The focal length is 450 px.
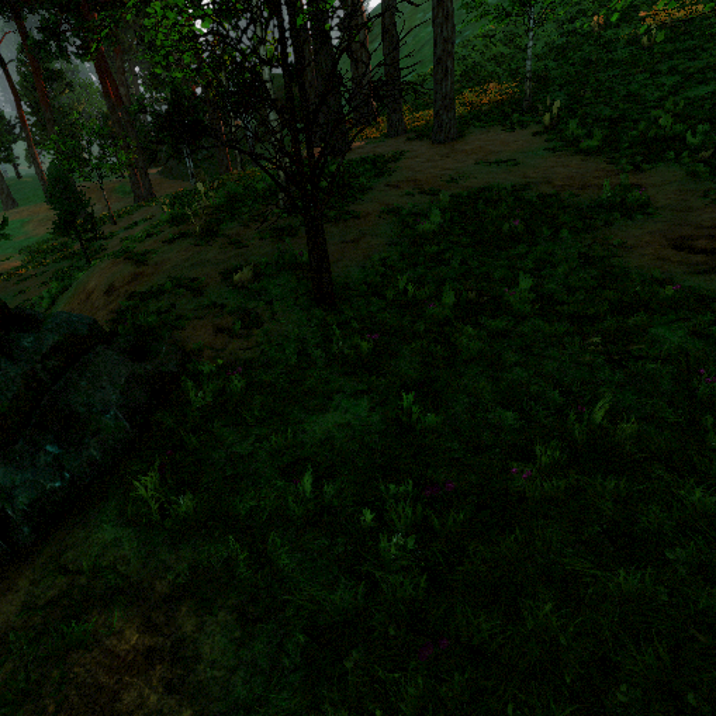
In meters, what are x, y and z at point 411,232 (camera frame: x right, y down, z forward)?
(0.88, -2.15, 7.82)

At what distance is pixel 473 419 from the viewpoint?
387cm

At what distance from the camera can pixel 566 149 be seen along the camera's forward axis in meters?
11.4

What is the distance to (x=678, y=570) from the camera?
8.43 ft

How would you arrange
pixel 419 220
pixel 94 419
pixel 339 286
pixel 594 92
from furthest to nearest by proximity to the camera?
pixel 594 92
pixel 419 220
pixel 339 286
pixel 94 419

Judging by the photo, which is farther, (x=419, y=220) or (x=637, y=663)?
(x=419, y=220)

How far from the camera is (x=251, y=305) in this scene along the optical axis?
6.41 metres

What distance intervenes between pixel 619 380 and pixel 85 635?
443cm

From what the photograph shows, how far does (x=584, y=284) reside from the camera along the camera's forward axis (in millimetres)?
5355

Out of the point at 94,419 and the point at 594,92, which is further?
the point at 594,92

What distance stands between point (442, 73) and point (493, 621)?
1540cm

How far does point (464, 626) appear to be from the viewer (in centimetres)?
248

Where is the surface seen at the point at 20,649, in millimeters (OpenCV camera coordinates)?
(-2124, 1825, 2667)

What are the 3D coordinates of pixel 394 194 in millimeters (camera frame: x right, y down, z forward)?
(777, -3673, 10225)

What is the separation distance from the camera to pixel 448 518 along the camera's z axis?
2871 mm

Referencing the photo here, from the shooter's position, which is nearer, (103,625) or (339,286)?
(103,625)

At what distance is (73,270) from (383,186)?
565 inches

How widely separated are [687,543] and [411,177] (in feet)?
33.9

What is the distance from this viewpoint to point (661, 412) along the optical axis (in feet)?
11.9

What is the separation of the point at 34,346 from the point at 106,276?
5.96m

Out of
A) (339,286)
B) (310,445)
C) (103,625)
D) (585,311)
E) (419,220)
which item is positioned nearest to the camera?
(103,625)

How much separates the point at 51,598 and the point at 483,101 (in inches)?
895

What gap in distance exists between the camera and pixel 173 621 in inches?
109
